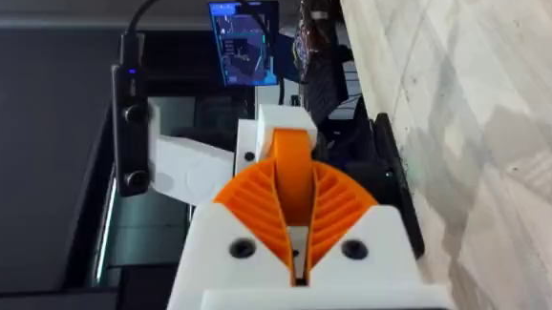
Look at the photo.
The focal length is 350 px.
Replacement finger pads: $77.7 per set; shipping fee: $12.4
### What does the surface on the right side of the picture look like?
Pale, light-coloured wood

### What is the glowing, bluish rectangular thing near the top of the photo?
A lit screen

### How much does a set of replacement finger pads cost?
$77.7

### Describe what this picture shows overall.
A white gripper with orange ribbed fingers fills the lower middle of a view that appears turned on its side. A pale wood-look surface runs along the right, and a lit bluish screen, a dark cable and other dark equipment are behind the gripper. The left side is mostly dark grey and black, with a black device with round knobs near the top.

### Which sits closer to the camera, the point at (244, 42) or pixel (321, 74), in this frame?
pixel (321, 74)

